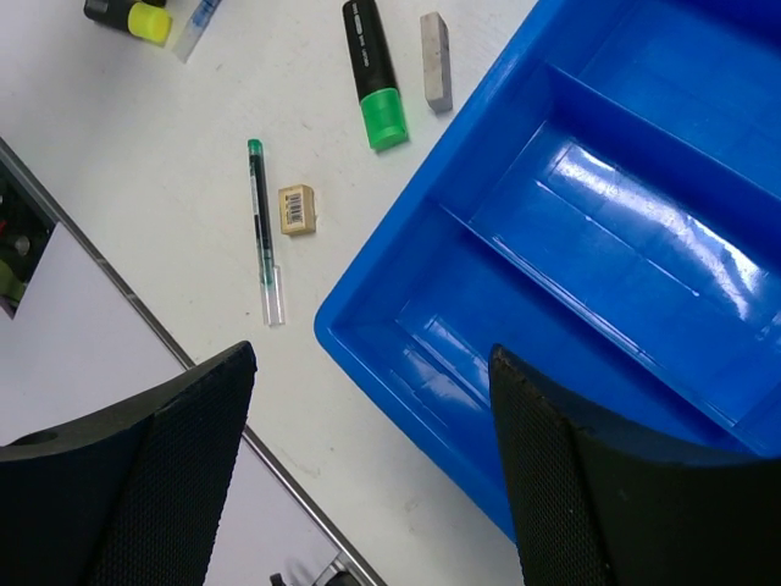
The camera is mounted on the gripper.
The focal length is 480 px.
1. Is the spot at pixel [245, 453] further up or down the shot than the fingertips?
Down.
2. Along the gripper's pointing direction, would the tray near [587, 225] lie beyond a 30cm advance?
No.
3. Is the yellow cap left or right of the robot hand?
left
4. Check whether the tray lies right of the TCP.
Yes.
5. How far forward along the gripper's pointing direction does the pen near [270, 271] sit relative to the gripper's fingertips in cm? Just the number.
15.9
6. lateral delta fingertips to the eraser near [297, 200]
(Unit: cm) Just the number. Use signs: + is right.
-6.1
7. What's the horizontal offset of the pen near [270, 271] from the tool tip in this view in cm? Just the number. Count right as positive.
-8.5
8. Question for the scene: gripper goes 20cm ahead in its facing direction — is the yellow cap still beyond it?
Yes.
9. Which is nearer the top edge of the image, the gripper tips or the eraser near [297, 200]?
The eraser near [297, 200].
